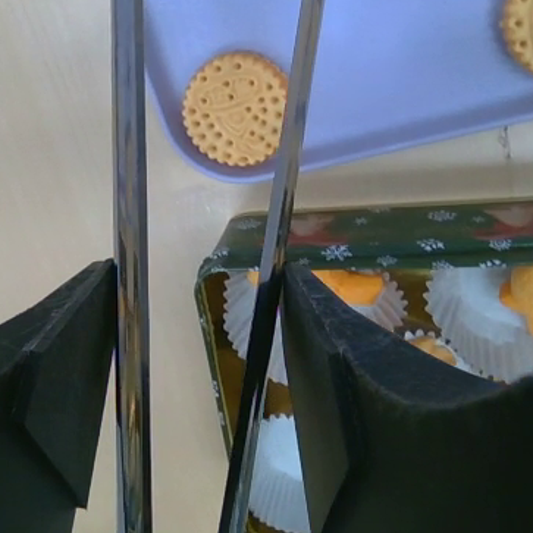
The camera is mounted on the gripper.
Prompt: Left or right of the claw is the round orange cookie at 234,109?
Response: right

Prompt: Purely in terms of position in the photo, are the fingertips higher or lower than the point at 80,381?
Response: Higher.

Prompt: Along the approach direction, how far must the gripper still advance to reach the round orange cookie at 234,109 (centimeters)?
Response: 10.1

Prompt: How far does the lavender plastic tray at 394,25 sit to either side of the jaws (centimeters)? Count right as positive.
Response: 7.3

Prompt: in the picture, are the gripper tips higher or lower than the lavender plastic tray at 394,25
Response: Lower.

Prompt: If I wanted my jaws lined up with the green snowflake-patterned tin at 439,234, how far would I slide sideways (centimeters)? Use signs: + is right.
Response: 8.9

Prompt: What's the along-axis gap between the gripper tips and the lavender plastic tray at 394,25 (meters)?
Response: 0.112

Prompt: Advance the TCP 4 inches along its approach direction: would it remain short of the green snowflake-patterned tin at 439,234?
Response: No.

